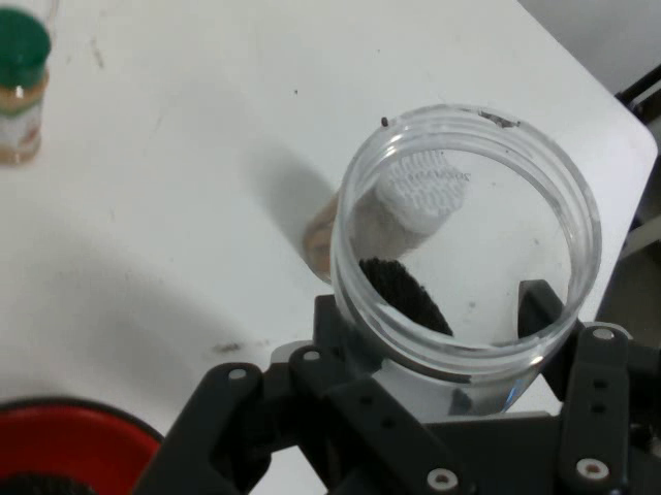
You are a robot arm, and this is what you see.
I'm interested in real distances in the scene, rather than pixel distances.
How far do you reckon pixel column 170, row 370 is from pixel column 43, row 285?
91 millimetres
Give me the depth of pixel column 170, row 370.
387 millimetres
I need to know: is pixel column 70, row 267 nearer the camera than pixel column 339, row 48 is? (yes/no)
Yes
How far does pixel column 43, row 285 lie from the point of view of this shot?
375 millimetres
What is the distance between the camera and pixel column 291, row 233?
468 millimetres
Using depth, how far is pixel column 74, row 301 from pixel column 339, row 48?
334 millimetres
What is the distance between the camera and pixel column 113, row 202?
415 millimetres
